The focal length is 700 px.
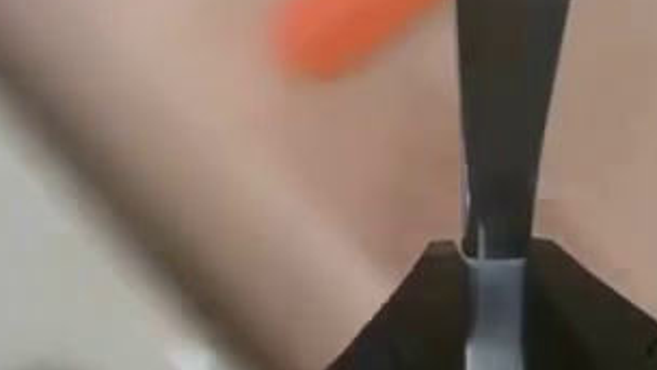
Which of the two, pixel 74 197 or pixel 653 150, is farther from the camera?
pixel 74 197

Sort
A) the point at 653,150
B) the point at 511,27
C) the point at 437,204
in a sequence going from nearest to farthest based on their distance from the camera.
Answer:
the point at 511,27, the point at 653,150, the point at 437,204

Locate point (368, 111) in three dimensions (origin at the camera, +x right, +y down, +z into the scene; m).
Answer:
(0.011, -0.018, 0.173)

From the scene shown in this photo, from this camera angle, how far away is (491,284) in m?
0.094

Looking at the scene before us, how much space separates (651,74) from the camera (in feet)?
0.483

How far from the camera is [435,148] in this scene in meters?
0.170

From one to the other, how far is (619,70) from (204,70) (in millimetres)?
104

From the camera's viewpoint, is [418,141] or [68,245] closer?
[418,141]

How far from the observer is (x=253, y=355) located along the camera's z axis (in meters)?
0.209

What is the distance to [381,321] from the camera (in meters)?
0.078

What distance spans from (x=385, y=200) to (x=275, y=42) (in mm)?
48

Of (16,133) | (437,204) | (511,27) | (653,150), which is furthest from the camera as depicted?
(16,133)

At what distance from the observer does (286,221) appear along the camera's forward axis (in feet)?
0.628

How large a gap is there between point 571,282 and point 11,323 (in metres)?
0.199

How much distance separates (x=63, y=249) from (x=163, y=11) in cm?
8.0

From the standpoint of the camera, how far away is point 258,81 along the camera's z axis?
0.181 m

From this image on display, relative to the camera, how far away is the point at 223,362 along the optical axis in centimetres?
21.2

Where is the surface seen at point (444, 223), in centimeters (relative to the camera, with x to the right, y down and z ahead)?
(3.0, 1.0, 17.7)

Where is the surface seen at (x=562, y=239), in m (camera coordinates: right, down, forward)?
(0.059, 0.013, 0.167)

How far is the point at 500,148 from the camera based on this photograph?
0.314 ft

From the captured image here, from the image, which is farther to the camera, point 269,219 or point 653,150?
point 269,219

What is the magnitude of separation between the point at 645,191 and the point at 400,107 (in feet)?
0.204

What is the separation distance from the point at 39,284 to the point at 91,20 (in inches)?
3.33
